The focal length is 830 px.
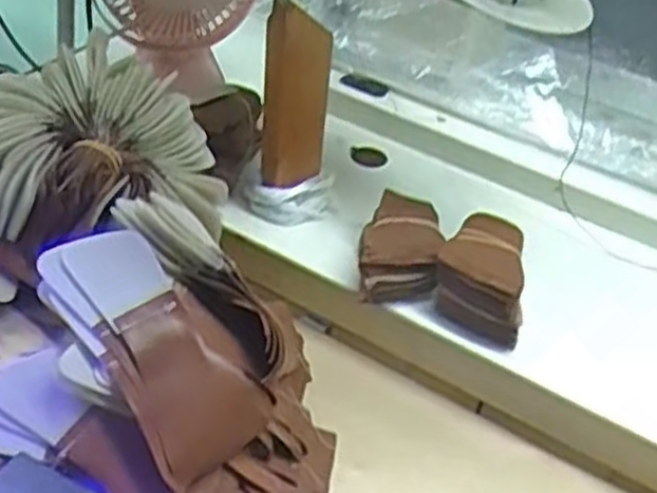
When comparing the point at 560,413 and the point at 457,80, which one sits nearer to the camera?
the point at 560,413

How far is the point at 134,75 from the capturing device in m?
0.616

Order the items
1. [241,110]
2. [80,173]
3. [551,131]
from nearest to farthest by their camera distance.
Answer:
[80,173], [241,110], [551,131]

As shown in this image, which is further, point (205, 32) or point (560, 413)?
point (205, 32)

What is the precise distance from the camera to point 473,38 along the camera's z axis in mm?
812

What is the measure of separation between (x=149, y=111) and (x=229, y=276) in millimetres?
167

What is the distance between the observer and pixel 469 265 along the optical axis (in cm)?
59.0

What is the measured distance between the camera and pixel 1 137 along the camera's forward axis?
1.839ft

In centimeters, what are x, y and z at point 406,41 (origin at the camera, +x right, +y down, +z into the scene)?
(7.6, -20.0, 81.3)

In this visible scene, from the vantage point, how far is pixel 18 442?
1.651ft

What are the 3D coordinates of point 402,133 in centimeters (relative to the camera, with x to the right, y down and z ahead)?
(7.0, -10.7, 78.8)

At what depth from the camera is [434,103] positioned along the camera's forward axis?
816mm

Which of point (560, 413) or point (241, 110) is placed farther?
point (241, 110)

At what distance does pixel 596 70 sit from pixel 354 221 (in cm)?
26.1

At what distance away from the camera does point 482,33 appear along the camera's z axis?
81.2cm

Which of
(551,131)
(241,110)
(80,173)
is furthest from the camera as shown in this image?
(551,131)

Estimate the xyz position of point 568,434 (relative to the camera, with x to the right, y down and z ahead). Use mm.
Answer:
(167, 131, 588)

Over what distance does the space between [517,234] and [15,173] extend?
1.200 ft

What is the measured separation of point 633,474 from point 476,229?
0.199m

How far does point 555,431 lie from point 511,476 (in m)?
0.051

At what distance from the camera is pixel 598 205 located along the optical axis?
716 millimetres

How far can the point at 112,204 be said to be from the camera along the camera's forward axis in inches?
22.41

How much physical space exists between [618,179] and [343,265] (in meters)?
0.253
